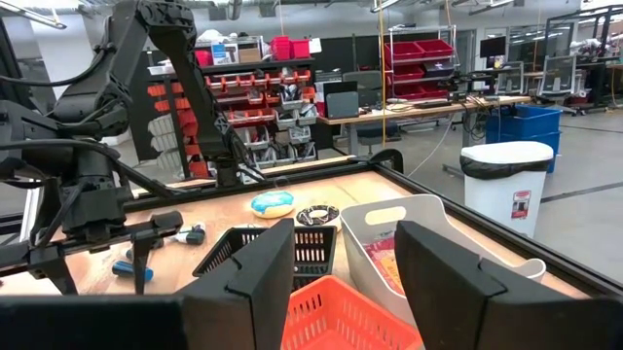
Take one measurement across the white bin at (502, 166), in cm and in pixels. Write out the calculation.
Physical size ≈ 42.7 cm
Edges: (465, 172), (541, 191)
Apparent size = sqrt((541 - 465)^2 + (191 - 172)^2) = 78 px
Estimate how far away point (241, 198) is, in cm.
69.3
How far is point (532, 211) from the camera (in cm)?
169.3
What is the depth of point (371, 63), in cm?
466.8
